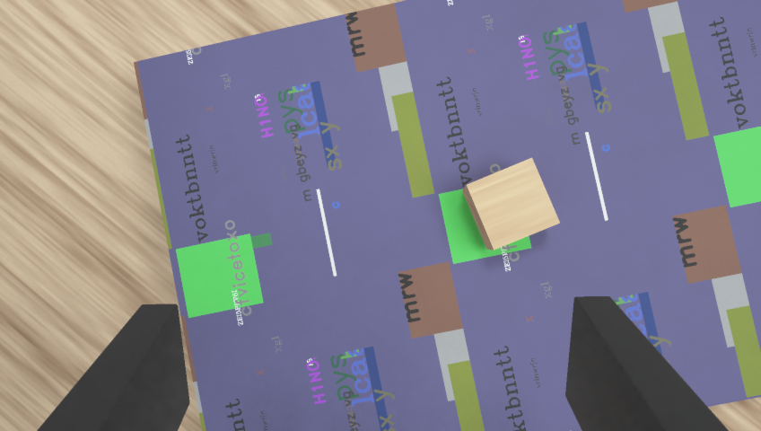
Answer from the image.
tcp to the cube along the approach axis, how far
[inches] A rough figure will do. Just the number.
4
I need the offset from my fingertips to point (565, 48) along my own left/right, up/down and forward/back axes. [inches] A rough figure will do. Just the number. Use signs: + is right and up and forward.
+3, +2, +6
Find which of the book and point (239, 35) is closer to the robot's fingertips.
book
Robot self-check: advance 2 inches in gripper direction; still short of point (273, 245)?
yes
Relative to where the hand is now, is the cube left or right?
right
